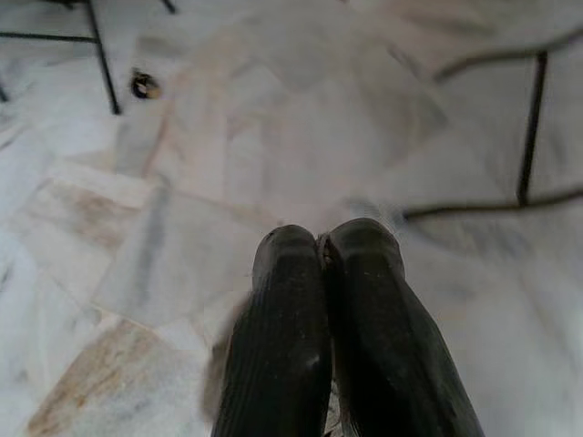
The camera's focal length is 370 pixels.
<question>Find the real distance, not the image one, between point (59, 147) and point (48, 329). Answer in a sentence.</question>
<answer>Measured in 3D, the distance from point (59, 147) to point (48, 329) is 50.0 centimetres.</answer>
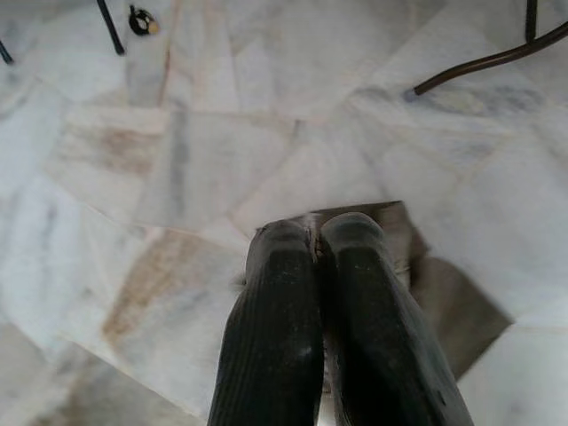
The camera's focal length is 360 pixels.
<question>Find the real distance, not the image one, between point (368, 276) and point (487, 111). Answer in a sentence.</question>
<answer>Measured in 3D, the distance from point (368, 276) to point (487, 111) is 84.3 centimetres.</answer>
